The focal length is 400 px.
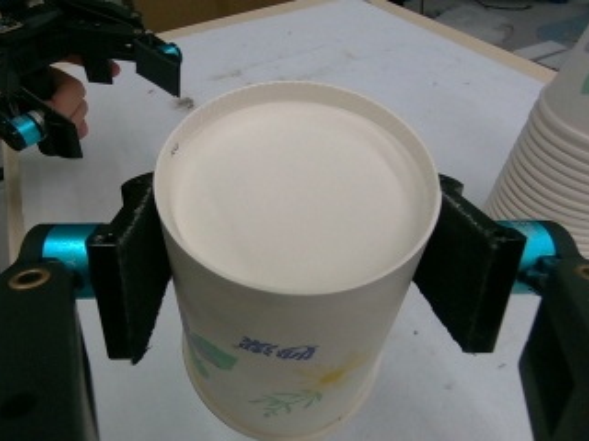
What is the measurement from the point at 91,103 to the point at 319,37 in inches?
11.61

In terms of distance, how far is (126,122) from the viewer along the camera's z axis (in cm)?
38.4

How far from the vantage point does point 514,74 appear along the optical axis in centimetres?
44.8

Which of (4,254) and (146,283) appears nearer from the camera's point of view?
(146,283)

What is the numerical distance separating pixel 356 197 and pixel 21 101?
194 millimetres

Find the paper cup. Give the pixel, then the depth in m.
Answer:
(293, 267), 0.078 m

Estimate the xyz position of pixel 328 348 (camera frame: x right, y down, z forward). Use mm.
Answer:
(7, 27, 85)

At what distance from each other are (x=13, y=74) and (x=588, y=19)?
9.073 ft

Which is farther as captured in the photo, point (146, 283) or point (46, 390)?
point (146, 283)

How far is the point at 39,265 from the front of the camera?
0.07 m

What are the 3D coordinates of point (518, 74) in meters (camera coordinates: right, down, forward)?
(0.236, -0.156, 0.448)

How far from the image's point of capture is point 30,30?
0.721 feet

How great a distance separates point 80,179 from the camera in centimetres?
32.5

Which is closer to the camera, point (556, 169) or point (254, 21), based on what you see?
point (556, 169)

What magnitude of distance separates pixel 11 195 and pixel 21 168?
0.123ft

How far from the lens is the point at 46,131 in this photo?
18.9cm

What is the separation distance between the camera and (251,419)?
0.11 meters

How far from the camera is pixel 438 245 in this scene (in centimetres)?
9.3
